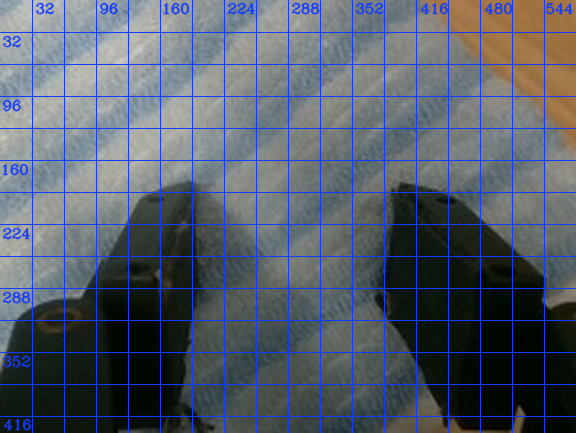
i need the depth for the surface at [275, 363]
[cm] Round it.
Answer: 9
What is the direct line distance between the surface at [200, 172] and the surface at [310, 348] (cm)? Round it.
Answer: 4
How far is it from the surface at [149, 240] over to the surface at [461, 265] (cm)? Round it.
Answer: 4
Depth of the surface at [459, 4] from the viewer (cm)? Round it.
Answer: 13
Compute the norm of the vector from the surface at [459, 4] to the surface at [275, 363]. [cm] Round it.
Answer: 9
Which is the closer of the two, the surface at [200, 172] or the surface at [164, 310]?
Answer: surface at [164, 310]
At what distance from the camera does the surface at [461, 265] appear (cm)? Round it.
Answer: 8
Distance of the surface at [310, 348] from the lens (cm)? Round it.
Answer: 10
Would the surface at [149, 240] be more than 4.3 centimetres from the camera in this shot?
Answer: Yes.
